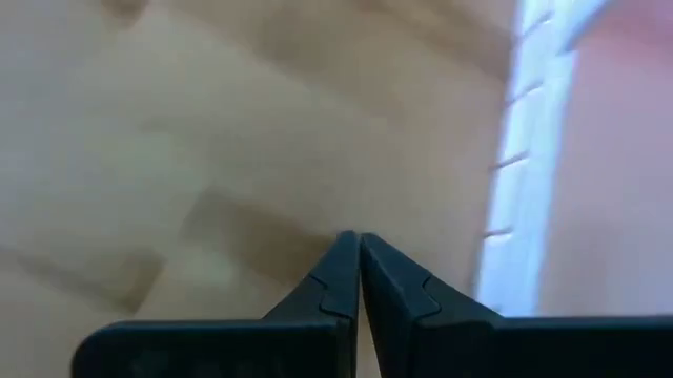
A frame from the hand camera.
more distant of the surface at (369, 229) / the surface at (582, 354):
the surface at (369, 229)
more distant of the surface at (149, 110) / the surface at (260, 333):
the surface at (149, 110)
more distant of the surface at (324, 249) / the surface at (523, 24):
the surface at (523, 24)
the surface at (252, 302) depth value:
108 mm
